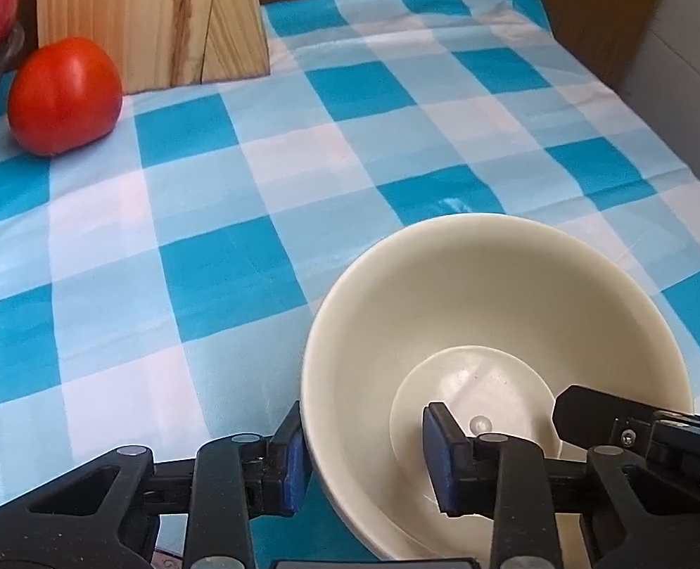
The camera sees point 457,305 at a depth of 17.2 centimetres.
Looking through the camera, point 185,263 is about 23.2 centimetres away.
Point 62,243 is at a depth of 23.6 centimetres.
Along the camera's viewing axis, point 10,455 is 17.4 centimetres out.
From the viewpoint of this photo, point 622,433 is 11.3 centimetres away.
For point 77,455 versus point 652,543, the deeper object is point 77,455.
